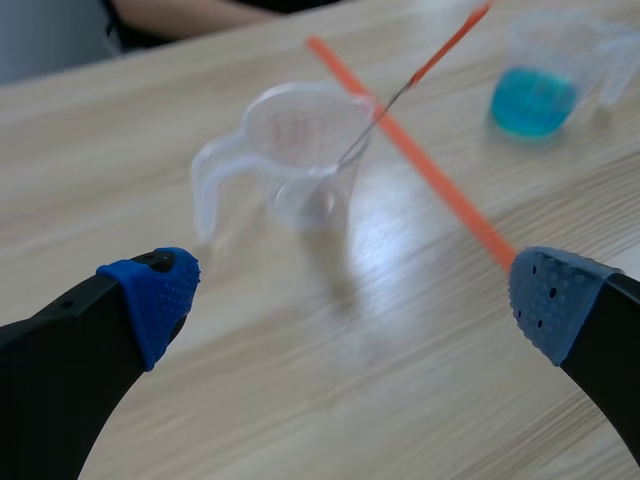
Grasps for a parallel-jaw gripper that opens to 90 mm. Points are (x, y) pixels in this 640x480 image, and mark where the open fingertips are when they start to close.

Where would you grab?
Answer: [[284, 217], [309, 163]]

